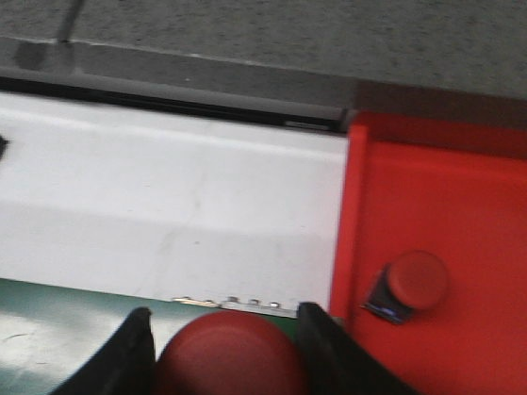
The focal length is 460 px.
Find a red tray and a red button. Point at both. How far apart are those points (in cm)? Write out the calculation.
Red tray: at (437, 188), depth ~ 39.8 cm
Red button: at (417, 275), depth ~ 29.7 cm
Gap in the image plane ~ 8.6 cm
Depth gap = 39.8 - 29.7 = 10.1 cm
Straight-line distance = sqrt(gap in the image plane**2 + depth gap**2) = sqrt(8.6**2 + 10.1**2) = 13.3 cm
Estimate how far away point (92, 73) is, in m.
0.378
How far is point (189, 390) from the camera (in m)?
0.098
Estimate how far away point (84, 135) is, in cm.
42.9
